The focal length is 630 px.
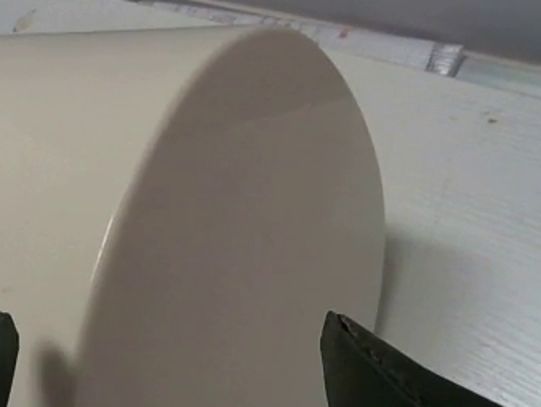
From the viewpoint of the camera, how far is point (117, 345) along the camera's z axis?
15.7cm

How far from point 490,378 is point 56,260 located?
0.261 m

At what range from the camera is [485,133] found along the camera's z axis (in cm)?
40.2

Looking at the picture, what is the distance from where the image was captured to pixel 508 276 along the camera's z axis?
35.8cm

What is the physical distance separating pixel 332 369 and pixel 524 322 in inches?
9.42

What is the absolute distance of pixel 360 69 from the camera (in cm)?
46.1

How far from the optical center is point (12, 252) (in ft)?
0.541

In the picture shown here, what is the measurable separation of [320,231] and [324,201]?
1.3 centimetres

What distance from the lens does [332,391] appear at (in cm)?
13.8

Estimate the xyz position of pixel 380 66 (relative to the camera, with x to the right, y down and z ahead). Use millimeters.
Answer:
(75, -94, 457)

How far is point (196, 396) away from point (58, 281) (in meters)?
0.063

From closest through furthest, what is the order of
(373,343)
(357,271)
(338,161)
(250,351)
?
(373,343), (250,351), (338,161), (357,271)

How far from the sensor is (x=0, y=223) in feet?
0.561

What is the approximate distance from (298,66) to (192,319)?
101 millimetres

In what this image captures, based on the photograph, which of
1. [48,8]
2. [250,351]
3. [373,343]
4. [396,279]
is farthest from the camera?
[48,8]

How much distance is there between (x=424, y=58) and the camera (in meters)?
0.454

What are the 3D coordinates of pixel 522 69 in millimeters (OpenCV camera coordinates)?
(159, -84, 428)

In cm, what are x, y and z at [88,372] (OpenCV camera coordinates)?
(-4.5, 4.2, 14.9)

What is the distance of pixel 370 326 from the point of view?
13.42 inches

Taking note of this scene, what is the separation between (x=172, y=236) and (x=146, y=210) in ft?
0.045

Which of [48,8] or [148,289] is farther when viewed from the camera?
[48,8]

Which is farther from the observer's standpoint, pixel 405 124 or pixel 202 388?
pixel 405 124

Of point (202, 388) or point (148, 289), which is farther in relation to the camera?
point (202, 388)
